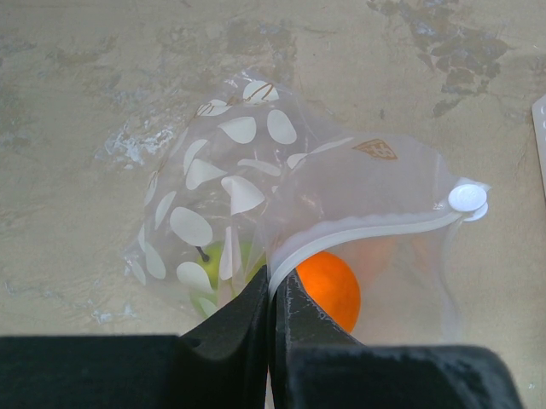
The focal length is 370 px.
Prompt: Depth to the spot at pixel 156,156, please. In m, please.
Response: About 0.369 m.

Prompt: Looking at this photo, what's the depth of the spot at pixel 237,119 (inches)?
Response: Roughly 10.3 in.

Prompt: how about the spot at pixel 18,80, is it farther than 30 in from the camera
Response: no

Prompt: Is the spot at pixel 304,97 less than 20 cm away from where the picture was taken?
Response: no

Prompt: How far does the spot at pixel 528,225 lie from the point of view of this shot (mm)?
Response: Roughly 339 mm.

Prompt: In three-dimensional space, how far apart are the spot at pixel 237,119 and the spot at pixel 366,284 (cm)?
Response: 19.2 cm or so.

